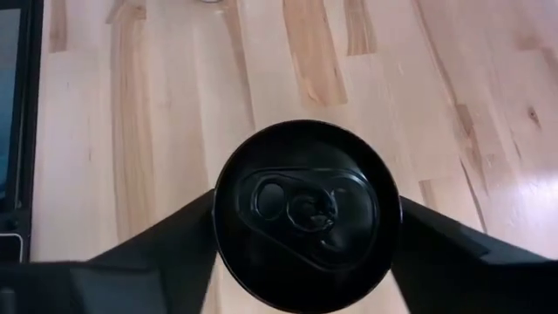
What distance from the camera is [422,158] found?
24.8cm

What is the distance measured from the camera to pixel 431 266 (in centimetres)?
7.3

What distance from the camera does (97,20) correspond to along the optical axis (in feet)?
0.893

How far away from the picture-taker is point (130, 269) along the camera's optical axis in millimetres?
49

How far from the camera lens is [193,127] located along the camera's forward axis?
0.812 feet

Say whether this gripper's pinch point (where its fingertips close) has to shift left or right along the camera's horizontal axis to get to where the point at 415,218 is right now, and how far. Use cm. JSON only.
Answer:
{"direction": "right", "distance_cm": 2.9}

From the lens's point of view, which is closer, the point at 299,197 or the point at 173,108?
the point at 299,197

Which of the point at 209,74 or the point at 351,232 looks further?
the point at 209,74

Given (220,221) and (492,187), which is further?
(492,187)

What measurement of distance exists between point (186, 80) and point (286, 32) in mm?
107

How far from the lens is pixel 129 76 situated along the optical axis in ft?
0.847

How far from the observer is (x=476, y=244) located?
63 mm

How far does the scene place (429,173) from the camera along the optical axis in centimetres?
24.5

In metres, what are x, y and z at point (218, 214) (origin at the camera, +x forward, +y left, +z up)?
(0.088, 0.018, -0.018)

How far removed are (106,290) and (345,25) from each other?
297 mm

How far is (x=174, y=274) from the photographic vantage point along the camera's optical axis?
0.065 meters

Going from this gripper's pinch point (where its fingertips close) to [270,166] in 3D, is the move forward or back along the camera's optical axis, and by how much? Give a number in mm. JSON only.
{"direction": "back", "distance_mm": 18}

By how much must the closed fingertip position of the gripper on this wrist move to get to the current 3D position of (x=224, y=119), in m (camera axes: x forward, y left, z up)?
(0.141, 0.057, 0.049)

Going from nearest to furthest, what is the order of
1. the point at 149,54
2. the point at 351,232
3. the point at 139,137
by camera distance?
the point at 351,232
the point at 139,137
the point at 149,54

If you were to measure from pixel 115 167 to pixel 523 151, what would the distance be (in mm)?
359

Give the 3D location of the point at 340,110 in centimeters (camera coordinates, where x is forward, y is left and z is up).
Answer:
(25.7, -5.7, 4.0)

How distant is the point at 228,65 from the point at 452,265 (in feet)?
0.797

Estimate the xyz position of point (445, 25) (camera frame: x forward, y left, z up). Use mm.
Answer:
(286, -171, 132)

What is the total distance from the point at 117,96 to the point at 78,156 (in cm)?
6.1

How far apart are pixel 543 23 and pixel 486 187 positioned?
194 millimetres

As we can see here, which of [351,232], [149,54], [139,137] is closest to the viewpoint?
[351,232]

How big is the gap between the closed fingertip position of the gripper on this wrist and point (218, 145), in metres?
0.151
